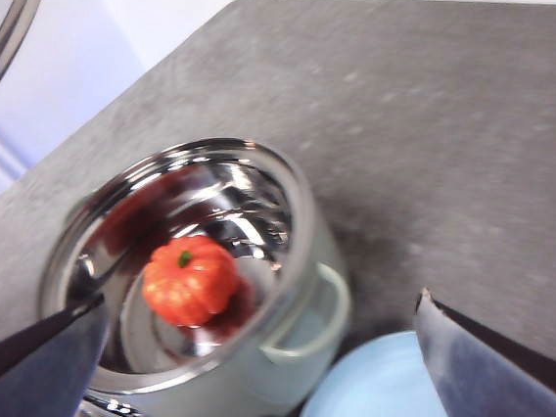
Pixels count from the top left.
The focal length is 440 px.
Tell me if the pumpkin is wider than 30 mm. -> Yes.
From where this photo was taken, how far away is the blue plate (mm)? -> 348 mm.
